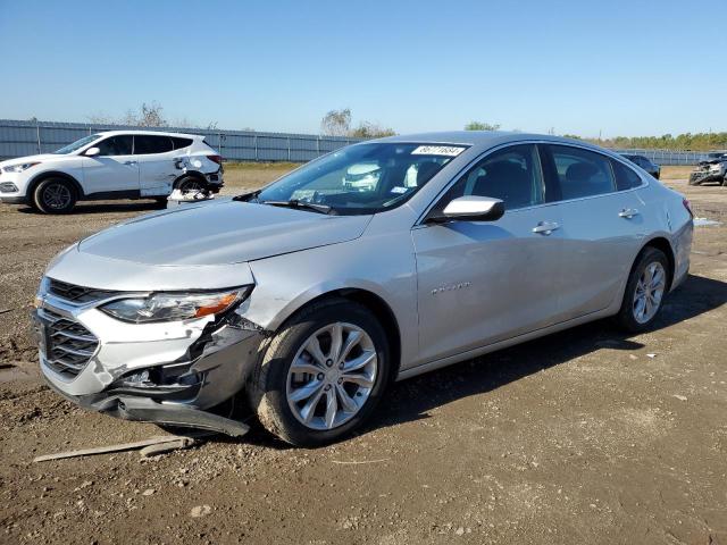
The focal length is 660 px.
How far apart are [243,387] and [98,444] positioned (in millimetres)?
892

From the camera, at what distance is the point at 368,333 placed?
3.49 m

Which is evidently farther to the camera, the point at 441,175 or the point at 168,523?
the point at 441,175

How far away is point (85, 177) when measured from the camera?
13.4 m

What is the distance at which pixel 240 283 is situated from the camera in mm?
3090

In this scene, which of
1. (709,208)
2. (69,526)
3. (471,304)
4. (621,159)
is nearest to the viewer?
(69,526)

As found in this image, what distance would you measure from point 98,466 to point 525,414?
2.36 metres

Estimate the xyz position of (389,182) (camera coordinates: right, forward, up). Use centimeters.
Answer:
(16, 416, 57)

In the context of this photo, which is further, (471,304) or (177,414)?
(471,304)

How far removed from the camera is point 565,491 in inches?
121

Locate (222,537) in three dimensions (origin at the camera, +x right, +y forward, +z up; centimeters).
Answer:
(-57, 267, -108)

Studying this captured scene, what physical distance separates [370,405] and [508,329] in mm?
1198

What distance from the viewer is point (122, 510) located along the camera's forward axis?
2.83 m

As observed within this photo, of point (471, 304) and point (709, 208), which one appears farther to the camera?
point (709, 208)

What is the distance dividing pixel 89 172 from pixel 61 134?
62.8 feet

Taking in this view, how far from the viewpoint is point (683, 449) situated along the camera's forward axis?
3543 mm

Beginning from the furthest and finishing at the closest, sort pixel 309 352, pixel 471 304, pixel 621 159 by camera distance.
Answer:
pixel 621 159
pixel 471 304
pixel 309 352

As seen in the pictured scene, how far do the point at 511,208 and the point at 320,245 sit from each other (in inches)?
61.2

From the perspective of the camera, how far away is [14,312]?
5.68 m

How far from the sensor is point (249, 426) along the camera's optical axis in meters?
3.27

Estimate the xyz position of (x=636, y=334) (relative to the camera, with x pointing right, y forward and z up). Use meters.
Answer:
(2.32, 5.58, -0.52)

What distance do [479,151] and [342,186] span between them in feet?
3.04

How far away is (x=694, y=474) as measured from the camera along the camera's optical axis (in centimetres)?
328
